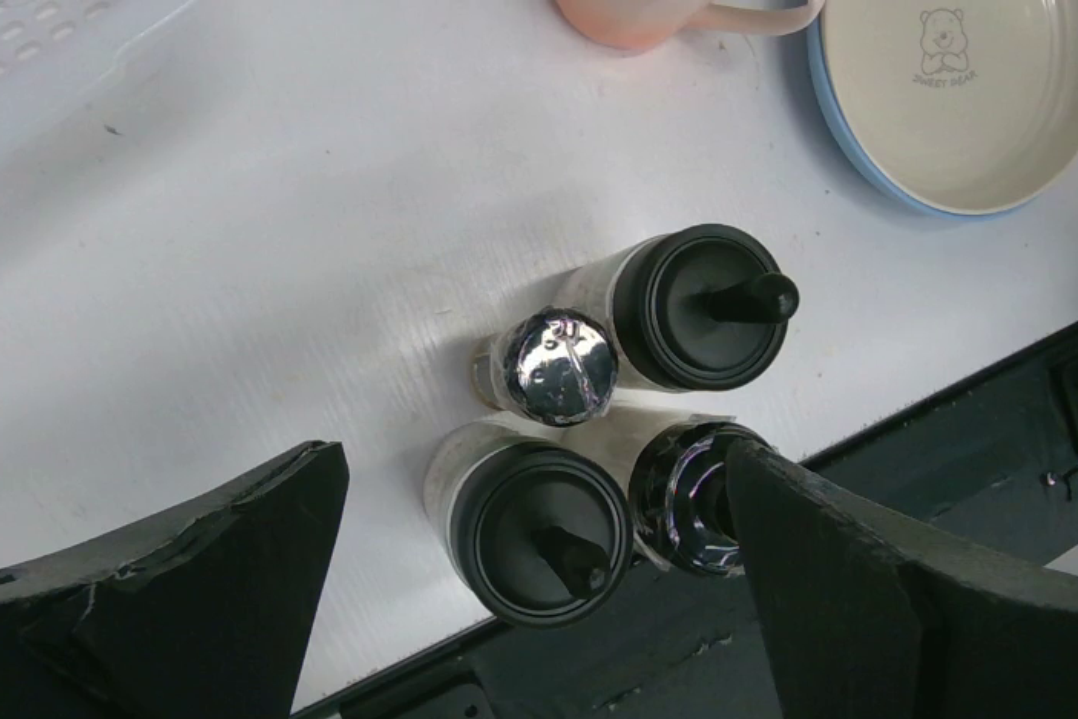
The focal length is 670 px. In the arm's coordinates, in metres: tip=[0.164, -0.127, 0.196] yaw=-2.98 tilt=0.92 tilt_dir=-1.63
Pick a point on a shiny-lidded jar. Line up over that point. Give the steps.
Shiny-lidded jar: at (658, 448)
Spot straight below the gripper: (432, 414)
Error right in the image ≈ 0.071 m
Error up in the image ≈ -0.007 m
Image right, in the arm's axes = (cos(yaw), sin(yaw)) = (cos(-2.98), sin(-2.98)) = (-0.987, -0.161)
Image up, in the arm's axes = (-sin(yaw), cos(yaw)) = (0.161, -0.987)
Move = error right × image right + error up × image up = 0.071 × (-0.987, -0.161) + (-0.007) × (0.161, -0.987) = (-0.071, -0.005) m
New position = tip + move = (0.164, -0.127) + (-0.071, -0.005) = (0.093, -0.132) m
Distance to move = √((-0.071)² + (-0.005)²) = 0.071 m
Lined up before the move (within 0.02 m)? 0.071 ≥ 0.02, so no
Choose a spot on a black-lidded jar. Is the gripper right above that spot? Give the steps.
Black-lidded jar: at (690, 298)
Spot straight below the gripper: (432, 414)
Error right in the image ≈ 0.075 m
Error up in the image ≈ 0.046 m
Image right, in the arm's axes = (cos(yaw), sin(yaw)) = (cos(-2.98), sin(-2.98)) = (-0.987, -0.161)
Image up, in the arm's axes = (-sin(yaw), cos(yaw)) = (0.161, -0.987)
Move = error right × image right + error up × image up = 0.075 × (-0.987, -0.161) + 0.046 × (0.161, -0.987) = (-0.067, -0.057) m
New position = tip + move = (0.164, -0.127) + (-0.067, -0.057) = (0.097, -0.184) m
Distance to move = √((-0.067)² + (-0.057)²) = 0.088 m
Lined up (within 0.02 m)? 0.088 ≥ 0.02, so no
